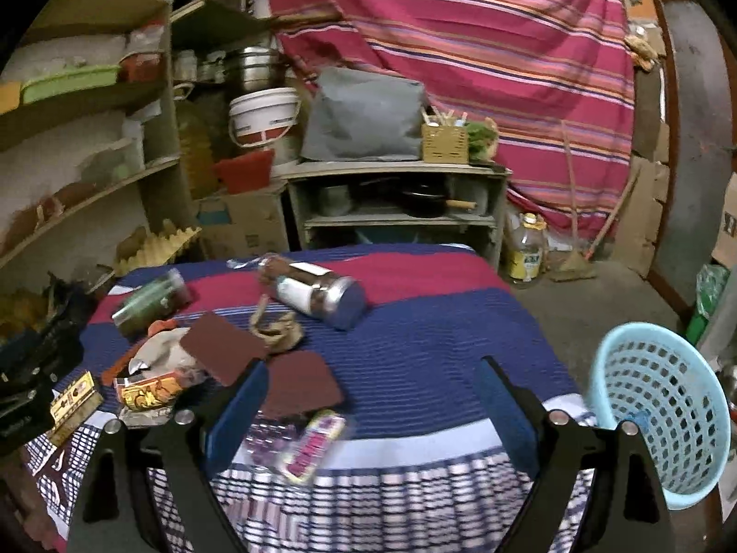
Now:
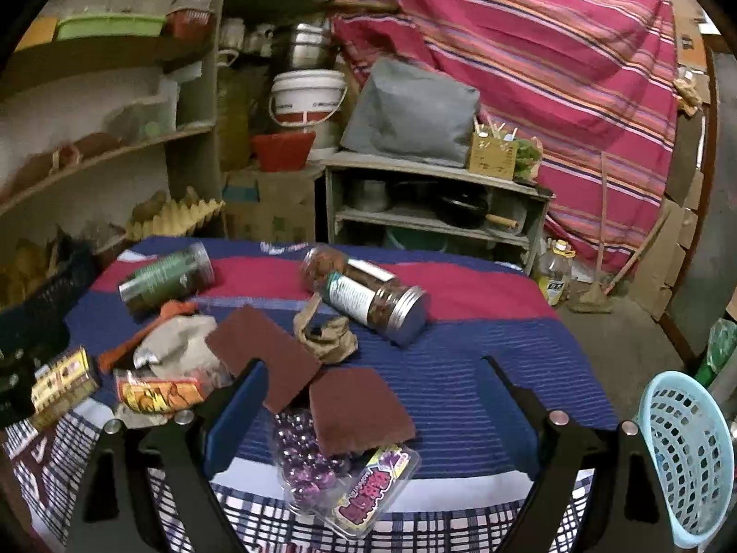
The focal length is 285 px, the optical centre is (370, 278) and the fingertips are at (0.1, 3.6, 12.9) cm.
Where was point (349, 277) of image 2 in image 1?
[292, 277]
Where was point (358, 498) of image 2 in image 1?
[301, 456]
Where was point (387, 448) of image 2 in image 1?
[325, 414]
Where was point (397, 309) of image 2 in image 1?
[329, 298]
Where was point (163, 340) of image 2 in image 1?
[150, 350]
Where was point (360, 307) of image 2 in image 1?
[302, 301]
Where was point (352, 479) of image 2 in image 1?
[297, 442]
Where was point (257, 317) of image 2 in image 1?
[219, 321]
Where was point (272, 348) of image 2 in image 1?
[229, 342]
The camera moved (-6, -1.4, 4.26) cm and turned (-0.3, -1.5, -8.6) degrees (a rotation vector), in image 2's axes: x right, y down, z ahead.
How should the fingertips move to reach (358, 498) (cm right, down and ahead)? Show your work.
Same point in image 1: (301, 456)
Lens distortion: too large to triangulate
Depth by eye ≈ 14.0 cm
Right of the camera ≈ -0.7 cm
Down from the camera ≈ 13.8 cm
Offset = (right, down, depth) − fingertips = (-0.7, 13.8, 14.0) − (0.1, 3.6, 12.9) = (-0.8, 10.2, 1.1) cm
If I closed now, would that point be between the fingertips? no
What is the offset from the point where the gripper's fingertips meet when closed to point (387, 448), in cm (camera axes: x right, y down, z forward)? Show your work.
Same point in image 1: (325, 414)
Lens distortion: too large to triangulate
Depth by eye ≈ 17.2 cm
Right of the camera ≈ 1.2 cm
Down from the camera ≈ 11.8 cm
Offset = (right, down, depth) − fingertips = (1.2, 11.8, 17.2) − (0.1, 3.6, 12.9) = (1.1, 8.2, 4.3) cm
If I closed now, would that point be between the fingertips? no
